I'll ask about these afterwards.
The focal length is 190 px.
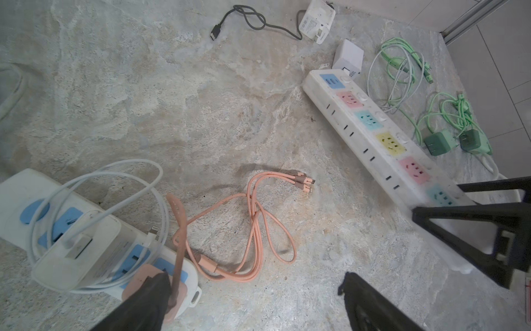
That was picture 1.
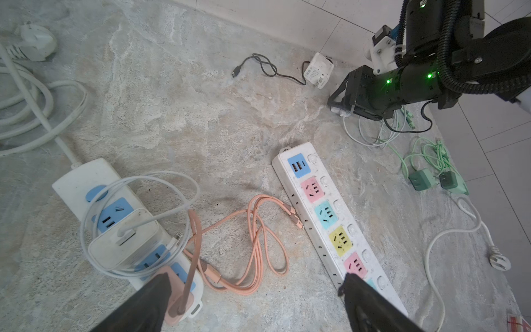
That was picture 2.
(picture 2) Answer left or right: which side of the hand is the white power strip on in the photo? right
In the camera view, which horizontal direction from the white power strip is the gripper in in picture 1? left
